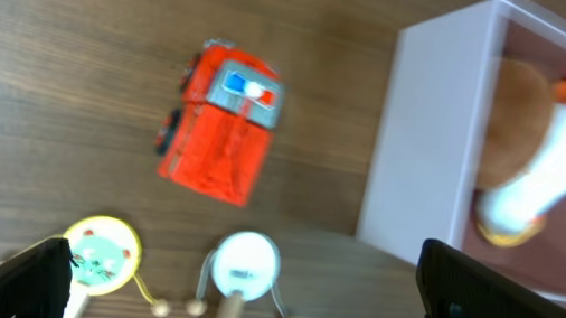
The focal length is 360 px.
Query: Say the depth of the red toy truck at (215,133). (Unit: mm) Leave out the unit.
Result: 201
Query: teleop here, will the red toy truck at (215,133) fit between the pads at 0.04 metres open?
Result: no
